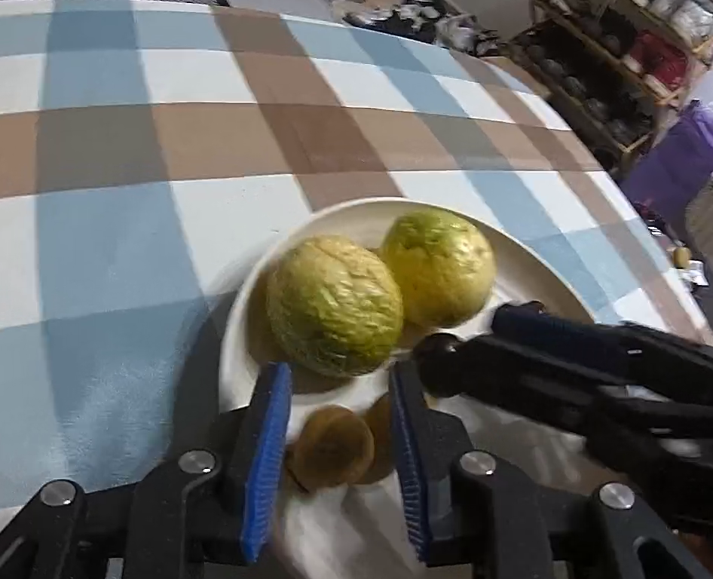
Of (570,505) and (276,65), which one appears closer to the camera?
(570,505)

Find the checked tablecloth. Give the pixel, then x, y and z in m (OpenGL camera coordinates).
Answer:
(52,204), at (-0.150, 0.040, -0.191)

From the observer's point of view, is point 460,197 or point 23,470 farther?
point 460,197

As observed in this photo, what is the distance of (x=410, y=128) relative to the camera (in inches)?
14.34

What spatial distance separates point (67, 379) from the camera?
0.506ft

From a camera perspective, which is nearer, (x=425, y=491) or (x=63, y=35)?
(x=425, y=491)

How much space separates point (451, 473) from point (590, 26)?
1.97 meters

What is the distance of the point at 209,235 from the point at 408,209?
10.6 centimetres

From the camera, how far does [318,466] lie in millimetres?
140

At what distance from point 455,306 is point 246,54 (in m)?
0.27

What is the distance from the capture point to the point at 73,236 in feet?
0.62

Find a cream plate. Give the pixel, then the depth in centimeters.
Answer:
[378,571], 15.5 centimeters

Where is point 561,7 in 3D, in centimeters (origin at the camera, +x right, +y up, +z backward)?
(86.9, 114.7, -152.5)

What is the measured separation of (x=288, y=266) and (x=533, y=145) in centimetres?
38.5

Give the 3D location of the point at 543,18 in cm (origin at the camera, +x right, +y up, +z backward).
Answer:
(88.3, 123.0, -175.2)

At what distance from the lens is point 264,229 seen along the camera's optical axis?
0.24m

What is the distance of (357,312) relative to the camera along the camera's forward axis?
16.6 centimetres

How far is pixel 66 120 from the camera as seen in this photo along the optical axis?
0.22 m

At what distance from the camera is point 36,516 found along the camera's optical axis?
5.6 cm

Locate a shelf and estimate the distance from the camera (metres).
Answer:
[632, 23], 1.369 metres
